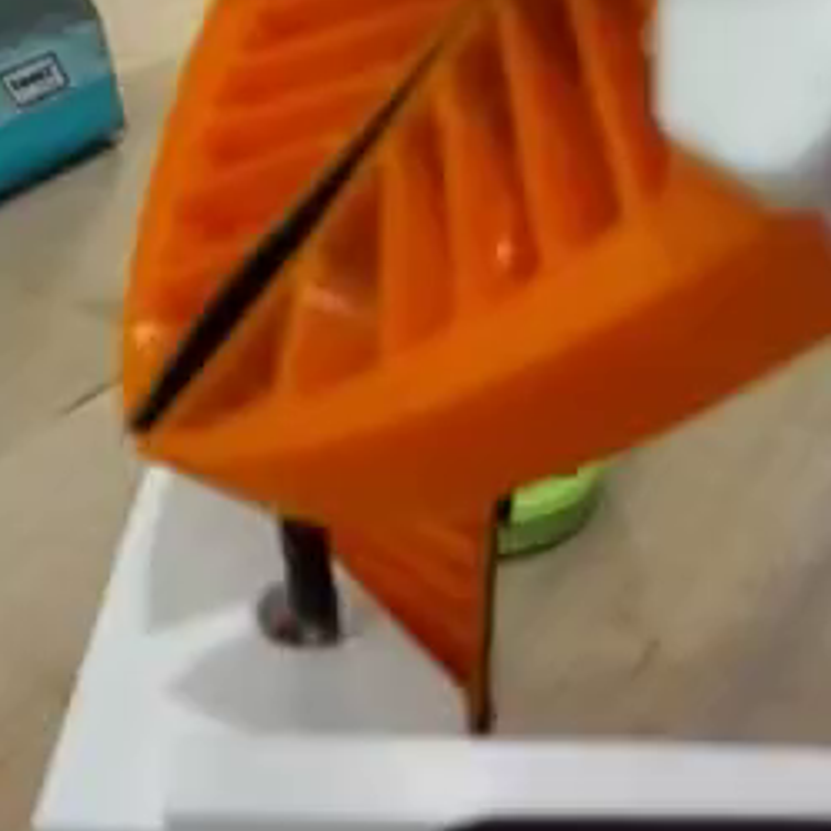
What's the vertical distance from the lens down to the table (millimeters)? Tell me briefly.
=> It's 290 millimeters up.
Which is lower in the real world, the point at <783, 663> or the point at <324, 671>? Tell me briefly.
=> The point at <783, 663> is lower.
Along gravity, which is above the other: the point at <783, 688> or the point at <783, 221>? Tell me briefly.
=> The point at <783, 221> is higher.
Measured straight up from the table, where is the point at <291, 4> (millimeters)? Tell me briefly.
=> It's 242 millimeters up.
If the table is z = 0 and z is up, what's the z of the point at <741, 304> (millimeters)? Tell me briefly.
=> Its height is 241 millimeters.
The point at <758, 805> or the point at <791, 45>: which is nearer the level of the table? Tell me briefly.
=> The point at <758, 805> is lower.
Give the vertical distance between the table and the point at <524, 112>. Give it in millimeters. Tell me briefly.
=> Its height is 246 millimeters.
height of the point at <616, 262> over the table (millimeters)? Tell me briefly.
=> Its height is 243 millimeters.
